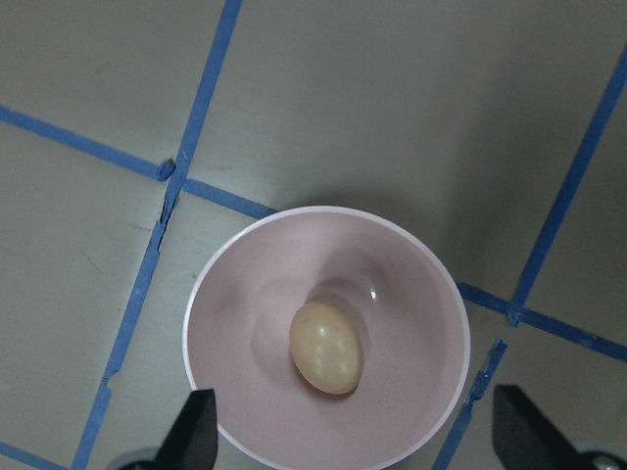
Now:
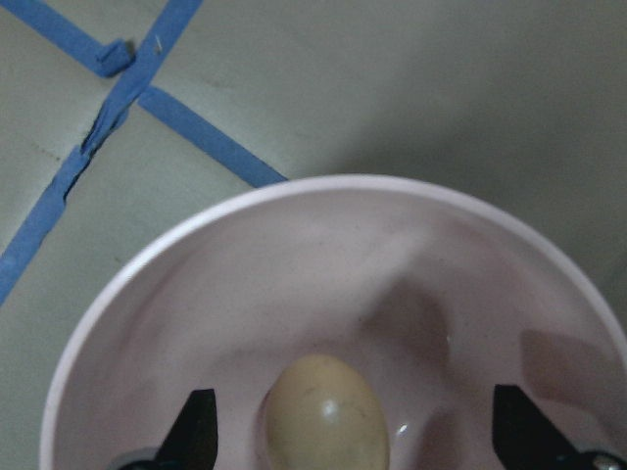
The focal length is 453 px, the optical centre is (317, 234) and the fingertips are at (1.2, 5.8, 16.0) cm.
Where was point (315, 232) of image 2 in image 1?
[293, 237]
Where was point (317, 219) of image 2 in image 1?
[291, 230]
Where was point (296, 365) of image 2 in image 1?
[299, 310]
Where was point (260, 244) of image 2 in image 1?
[264, 250]
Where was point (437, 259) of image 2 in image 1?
[357, 242]
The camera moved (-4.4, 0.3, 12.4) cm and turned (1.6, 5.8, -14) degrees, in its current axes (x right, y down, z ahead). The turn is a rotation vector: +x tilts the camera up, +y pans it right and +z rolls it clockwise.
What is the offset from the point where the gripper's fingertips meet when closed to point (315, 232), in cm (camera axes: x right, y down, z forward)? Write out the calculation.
In image 1: (293, 237)
Lens distortion: small
With the camera's turn undone = (293, 237) rotated by (-1.6, -5.8, 14) degrees = (245, 238)
Shift in x = 245 - 315 = -70 px
Pixels from centre = 245 - 317 = -72 px
Depth = (focal length × move right - pixels from centre × move ahead) / shift = (453 × (-4.4) - (-72) × 12.4) / (-70) = (-1993.2 - (-892.8)) / (-70) = -1100.4 / (-70) = 15.7 cm
Right of the camera = (x - centre x) × depth / focal length = (315 - 317) × 15.7 / 453 = -0.1 cm
Down from the camera = (y - centre y) × depth / focal length = (232 - 234) × 15.7 / 453 = -0.1 cm
Offset = (right, down, depth) - fingertips = (-0.1, -0.1, 15.7) - (1.2, 5.8, 16.0) = (-1.3, -5.9, -0.3) cm
Between the fingers? no
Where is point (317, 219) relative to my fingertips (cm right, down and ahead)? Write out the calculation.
In image 1: (291, 230)
Lens distortion: small
With the camera's turn undone = (291, 230) rotated by (-1.6, -5.8, 14) degrees = (245, 231)
Shift in x = 245 - 317 = -72 px
Pixels from centre = 245 - 317 = -72 px
Depth = (focal length × move right - pixels from centre × move ahead) / shift = (453 × (-4.4) - (-72) × 12.4) / (-72) = (-1993.2 - (-892.8)) / (-72) = -1100.4 / (-72) = 15.3 cm
Right of the camera = (x - centre x) × depth / focal length = (317 - 317) × 15.3 / 453 = 0.0 cm
Down from the camera = (y - centre y) × depth / focal length = (219 - 234) × 15.3 / 453 = -0.5 cm
Offset = (right, down, depth) - fingertips = (0.0, -0.5, 15.3) - (1.2, 5.8, 16.0) = (-1.2, -6.3, -0.7) cm
Between the fingers? no
